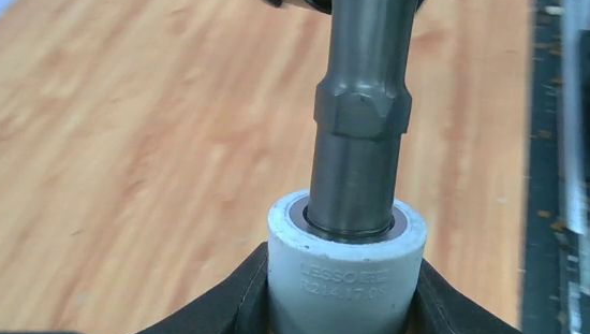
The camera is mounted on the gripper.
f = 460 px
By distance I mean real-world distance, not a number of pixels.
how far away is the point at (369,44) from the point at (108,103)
51.6 centimeters
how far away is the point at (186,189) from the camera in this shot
45.7 centimeters
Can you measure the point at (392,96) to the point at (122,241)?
39.2 centimeters
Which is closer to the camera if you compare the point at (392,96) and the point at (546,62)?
the point at (392,96)
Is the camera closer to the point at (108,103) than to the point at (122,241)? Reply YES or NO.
NO
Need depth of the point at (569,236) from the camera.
35.5 centimeters
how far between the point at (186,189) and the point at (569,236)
34.6 centimeters
